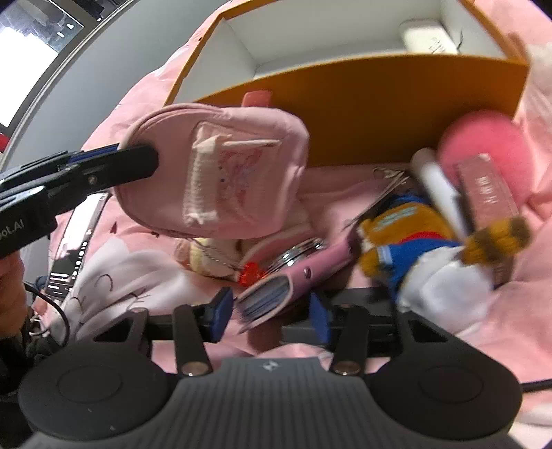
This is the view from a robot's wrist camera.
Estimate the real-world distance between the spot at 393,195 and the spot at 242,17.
31.0 centimetres.
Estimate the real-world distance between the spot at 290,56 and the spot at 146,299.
36.9 centimetres.
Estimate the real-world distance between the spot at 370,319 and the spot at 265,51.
39.1 centimetres.
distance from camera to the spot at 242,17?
26.2 centimetres.
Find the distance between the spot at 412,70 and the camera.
11.6 centimetres.
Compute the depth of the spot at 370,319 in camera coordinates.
8.5 centimetres.
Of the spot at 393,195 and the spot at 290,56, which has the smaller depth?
The spot at 393,195.
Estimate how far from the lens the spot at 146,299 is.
18.8 centimetres.
